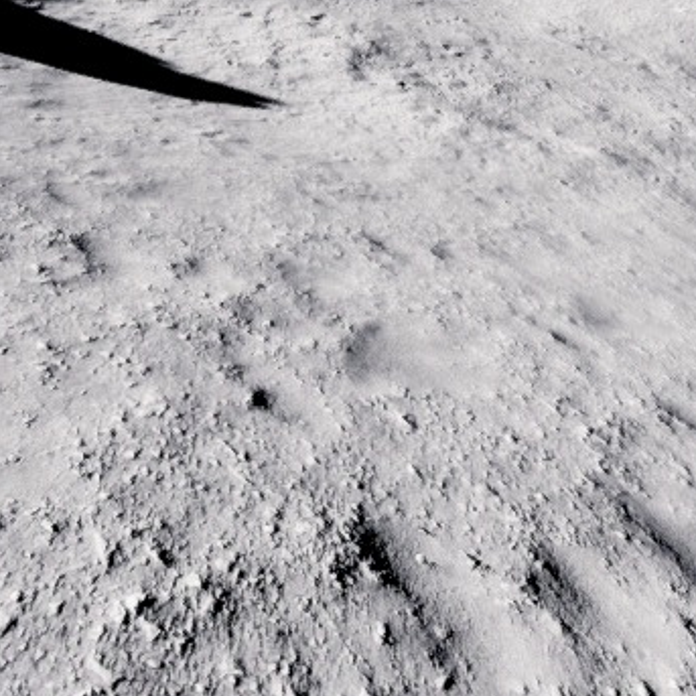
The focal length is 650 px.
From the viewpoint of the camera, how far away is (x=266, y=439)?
4.21 meters

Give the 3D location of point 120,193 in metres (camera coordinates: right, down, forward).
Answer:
(-2.89, -1.97, 7.77)

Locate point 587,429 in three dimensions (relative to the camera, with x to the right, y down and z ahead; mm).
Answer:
(1940, 627, 5781)

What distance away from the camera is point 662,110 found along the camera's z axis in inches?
990

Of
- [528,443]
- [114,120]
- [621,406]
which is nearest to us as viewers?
[528,443]

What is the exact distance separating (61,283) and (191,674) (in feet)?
11.7

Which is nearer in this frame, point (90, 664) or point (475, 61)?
point (90, 664)

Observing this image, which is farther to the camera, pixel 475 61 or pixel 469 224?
pixel 475 61

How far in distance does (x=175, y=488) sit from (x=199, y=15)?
2338cm

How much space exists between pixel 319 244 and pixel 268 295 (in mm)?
2025

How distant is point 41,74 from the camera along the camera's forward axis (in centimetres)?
1242

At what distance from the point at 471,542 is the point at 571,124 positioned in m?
19.5

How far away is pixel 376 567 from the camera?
3.58 metres

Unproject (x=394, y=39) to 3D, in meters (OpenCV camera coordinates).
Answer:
(1.84, -12.64, 25.59)

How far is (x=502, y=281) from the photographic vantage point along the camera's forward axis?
347 inches

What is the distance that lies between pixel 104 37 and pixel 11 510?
58.3 feet

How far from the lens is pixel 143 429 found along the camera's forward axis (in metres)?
3.84

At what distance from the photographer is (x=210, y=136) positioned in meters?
11.7

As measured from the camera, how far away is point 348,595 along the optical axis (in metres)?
3.33

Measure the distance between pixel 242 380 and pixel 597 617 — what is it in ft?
8.45

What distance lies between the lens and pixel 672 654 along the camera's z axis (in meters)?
3.83

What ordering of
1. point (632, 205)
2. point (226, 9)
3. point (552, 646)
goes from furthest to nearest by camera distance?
point (226, 9) > point (632, 205) > point (552, 646)

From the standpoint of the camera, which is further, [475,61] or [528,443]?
[475,61]
